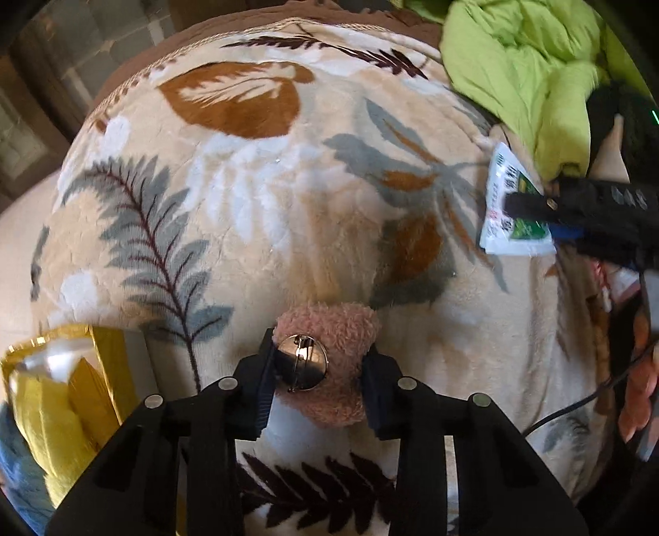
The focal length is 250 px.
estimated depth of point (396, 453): 10.8 cm
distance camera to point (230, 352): 11.9 cm
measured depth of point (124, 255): 12.7 cm
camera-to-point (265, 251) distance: 13.1 cm
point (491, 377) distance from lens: 12.2 cm
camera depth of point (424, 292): 13.2 cm
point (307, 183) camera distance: 13.9 cm
